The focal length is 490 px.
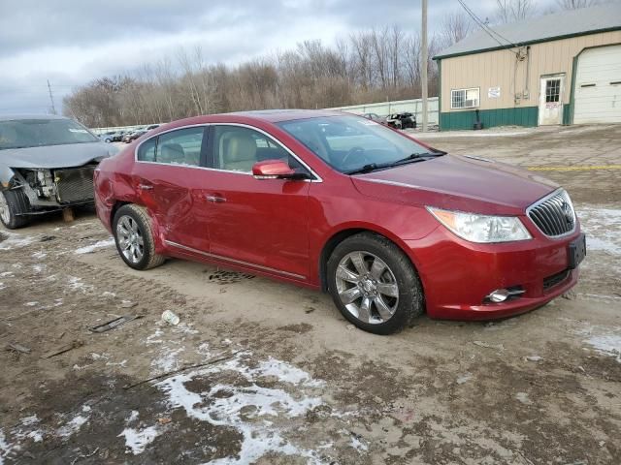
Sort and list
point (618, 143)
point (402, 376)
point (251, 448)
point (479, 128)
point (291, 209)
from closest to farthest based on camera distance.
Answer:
point (251, 448), point (402, 376), point (291, 209), point (618, 143), point (479, 128)

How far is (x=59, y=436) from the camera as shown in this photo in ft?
8.75

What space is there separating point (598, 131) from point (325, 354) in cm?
2008

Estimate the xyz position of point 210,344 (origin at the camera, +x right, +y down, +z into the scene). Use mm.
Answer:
(-733, 818, 3605)

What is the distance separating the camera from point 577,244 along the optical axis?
11.1 feet

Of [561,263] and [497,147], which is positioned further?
[497,147]

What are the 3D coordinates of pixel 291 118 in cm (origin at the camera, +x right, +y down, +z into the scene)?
(-16, -99, 429)

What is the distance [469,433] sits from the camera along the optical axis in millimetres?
2475

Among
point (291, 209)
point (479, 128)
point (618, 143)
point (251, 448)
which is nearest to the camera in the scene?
point (251, 448)

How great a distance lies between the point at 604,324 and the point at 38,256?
6386 millimetres

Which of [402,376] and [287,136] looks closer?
[402,376]

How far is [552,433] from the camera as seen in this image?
2428 millimetres

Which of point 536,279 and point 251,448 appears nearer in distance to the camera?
point 251,448

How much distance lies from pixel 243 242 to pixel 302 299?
2.38 ft

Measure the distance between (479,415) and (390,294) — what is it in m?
0.99

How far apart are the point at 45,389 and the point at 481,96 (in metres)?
27.5

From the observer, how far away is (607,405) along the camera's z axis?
103 inches

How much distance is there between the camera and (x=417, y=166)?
391 centimetres

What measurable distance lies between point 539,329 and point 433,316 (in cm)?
82

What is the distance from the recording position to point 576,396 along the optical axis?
2.71 m

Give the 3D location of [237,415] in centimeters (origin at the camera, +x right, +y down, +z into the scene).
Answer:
(-41, 101, 273)

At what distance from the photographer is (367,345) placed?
135 inches

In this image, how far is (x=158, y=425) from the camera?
8.83 feet
